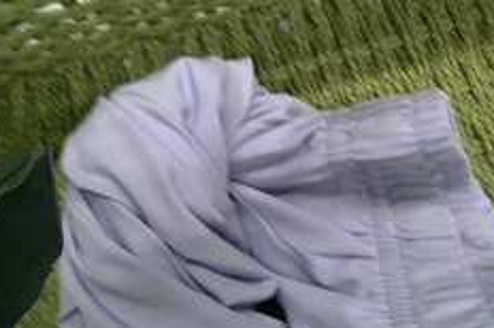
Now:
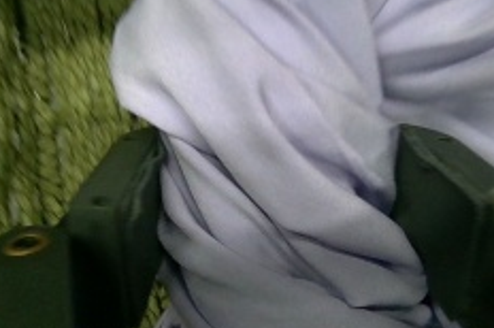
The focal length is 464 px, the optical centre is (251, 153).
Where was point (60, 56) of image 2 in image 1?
hidden
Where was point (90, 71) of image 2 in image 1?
hidden
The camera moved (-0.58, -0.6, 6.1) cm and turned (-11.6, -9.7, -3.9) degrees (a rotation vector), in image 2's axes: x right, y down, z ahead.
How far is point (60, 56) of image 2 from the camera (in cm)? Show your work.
Match in image 1: hidden, so can't triangulate
Depth by eye: about 13.4 cm
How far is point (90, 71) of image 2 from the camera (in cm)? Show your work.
Match in image 1: hidden, so can't triangulate
Depth by eye: about 13.3 cm
